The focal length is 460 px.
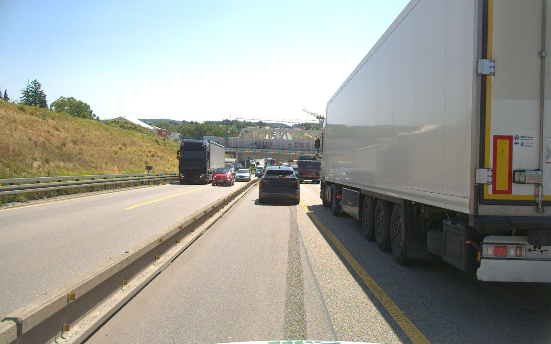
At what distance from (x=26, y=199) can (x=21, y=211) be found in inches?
119

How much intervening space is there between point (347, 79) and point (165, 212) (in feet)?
24.7

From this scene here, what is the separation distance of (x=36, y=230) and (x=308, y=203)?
1218 centimetres

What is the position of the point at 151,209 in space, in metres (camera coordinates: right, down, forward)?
(-4.62, 1.38, 16.71)

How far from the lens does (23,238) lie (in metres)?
9.67

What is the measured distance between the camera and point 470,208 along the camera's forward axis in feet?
15.9

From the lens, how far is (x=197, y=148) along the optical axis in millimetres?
41969

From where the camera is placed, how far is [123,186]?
30.7 m

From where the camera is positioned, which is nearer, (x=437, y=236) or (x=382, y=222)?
(x=437, y=236)

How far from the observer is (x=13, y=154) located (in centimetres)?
2774

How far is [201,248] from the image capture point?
883 centimetres

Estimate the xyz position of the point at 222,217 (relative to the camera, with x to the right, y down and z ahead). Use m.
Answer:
(-1.77, 1.43, 14.37)

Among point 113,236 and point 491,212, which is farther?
point 113,236

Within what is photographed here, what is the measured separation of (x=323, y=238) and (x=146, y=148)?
202ft

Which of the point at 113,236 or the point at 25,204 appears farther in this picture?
the point at 25,204

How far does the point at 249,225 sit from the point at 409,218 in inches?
232

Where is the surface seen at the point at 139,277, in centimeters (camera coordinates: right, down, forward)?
(-176, 129, 579)

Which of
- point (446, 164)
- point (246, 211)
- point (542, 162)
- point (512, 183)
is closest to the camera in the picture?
point (512, 183)

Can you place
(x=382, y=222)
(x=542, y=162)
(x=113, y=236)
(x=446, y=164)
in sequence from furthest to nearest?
(x=113, y=236) → (x=382, y=222) → (x=446, y=164) → (x=542, y=162)

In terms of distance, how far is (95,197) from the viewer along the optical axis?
72.8ft

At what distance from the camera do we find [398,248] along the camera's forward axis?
26.7 ft

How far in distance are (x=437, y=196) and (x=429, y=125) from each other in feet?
3.11

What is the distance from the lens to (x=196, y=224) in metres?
10.2
